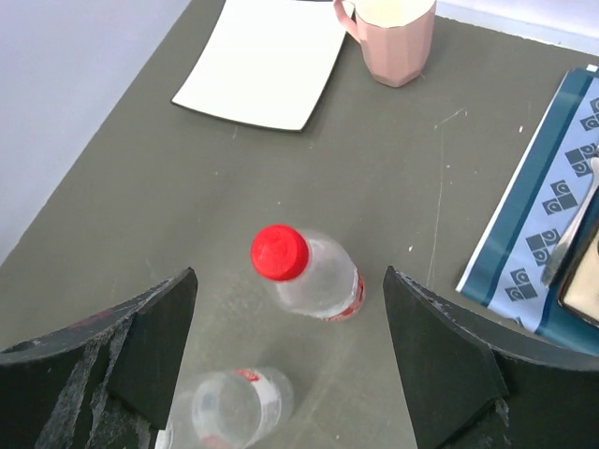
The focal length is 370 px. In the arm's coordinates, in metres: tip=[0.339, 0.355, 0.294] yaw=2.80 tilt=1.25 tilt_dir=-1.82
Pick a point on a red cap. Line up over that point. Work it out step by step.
Red cap: pixel (279, 253)
Spot straight below the gripper: (359, 334)
Error right in the picture ≈ -0.018 m
Error up in the picture ≈ 0.024 m
Picture right, in the arm's axes = (cos(yaw), sin(yaw)) = (cos(2.80), sin(2.80)) = (-0.942, 0.335)
Picture up, in the arm's axes = (-sin(yaw), cos(yaw)) = (-0.335, -0.942)
Move = error right × picture right + error up × picture up = -0.018 × (-0.942, 0.335) + 0.024 × (-0.335, -0.942) = (0.009, -0.029) m
New position = tip + move = (0.339, 0.355) + (0.009, -0.029) = (0.348, 0.326) m
Distance to move = √(0.009² + (-0.029)²) = 0.030 m
Lined up before the move (within 0.02 m)? 0.030 ≥ 0.02, so no
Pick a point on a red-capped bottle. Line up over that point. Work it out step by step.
Red-capped bottle: pixel (313, 278)
Spot straight below the gripper: (359, 334)
Error right in the picture ≈ -0.009 m
Error up in the picture ≈ 0.018 m
Picture right, in the arm's axes = (cos(yaw), sin(yaw)) = (cos(2.80), sin(2.80)) = (-0.942, 0.335)
Picture up, in the arm's axes = (-sin(yaw), cos(yaw)) = (-0.335, -0.942)
Move = error right × picture right + error up × picture up = -0.009 × (-0.942, 0.335) + 0.018 × (-0.335, -0.942) = (0.002, -0.020) m
New position = tip + move = (0.339, 0.355) + (0.002, -0.020) = (0.341, 0.335) m
Distance to move = √(0.002² + (-0.020)²) = 0.02010 m
Lined up before the move (within 0.02 m)? 0.02010 ≥ 0.02, so no
